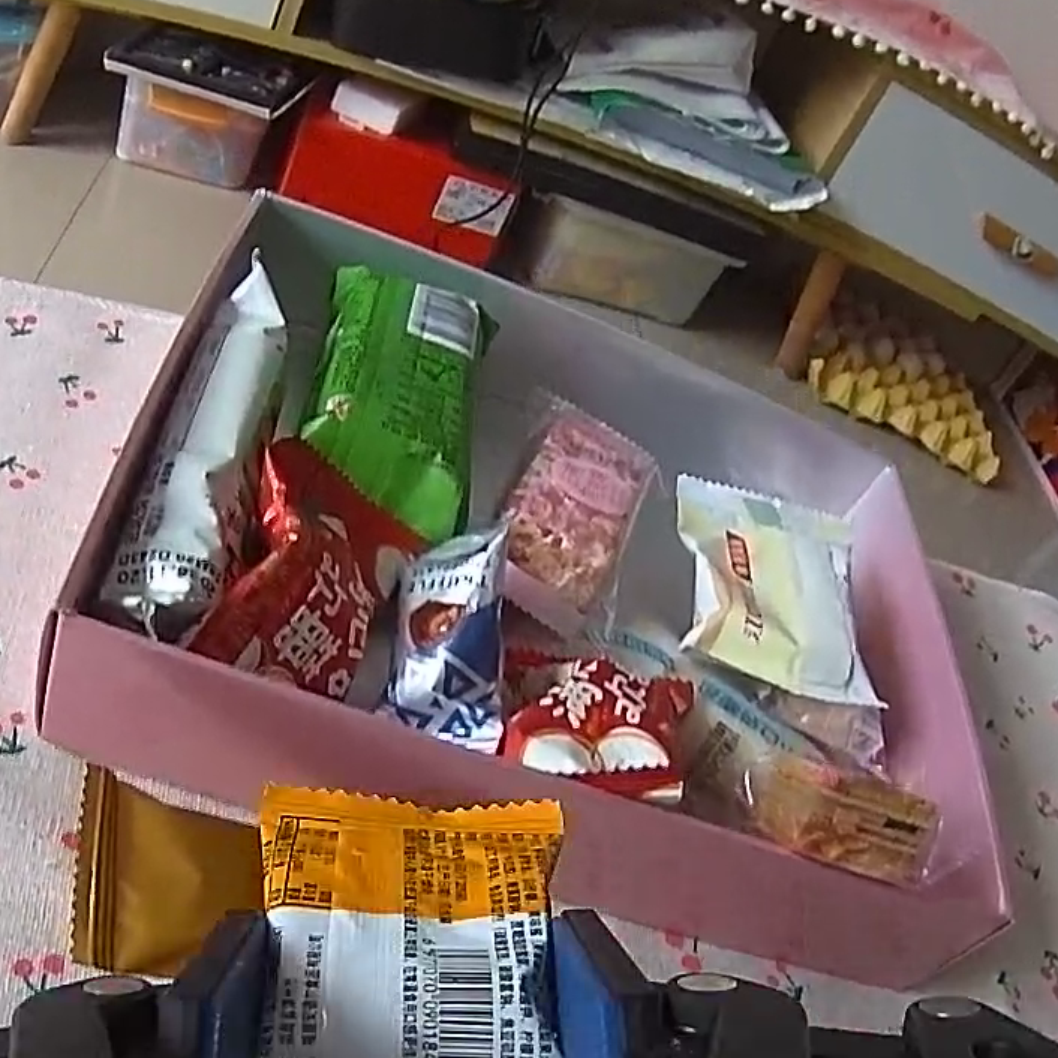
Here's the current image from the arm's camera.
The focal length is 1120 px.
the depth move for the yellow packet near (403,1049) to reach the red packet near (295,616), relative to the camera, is farther
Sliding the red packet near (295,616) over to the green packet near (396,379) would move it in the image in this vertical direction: up.
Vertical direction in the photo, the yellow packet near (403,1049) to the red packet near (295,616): up.
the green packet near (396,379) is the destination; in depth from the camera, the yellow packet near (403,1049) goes farther
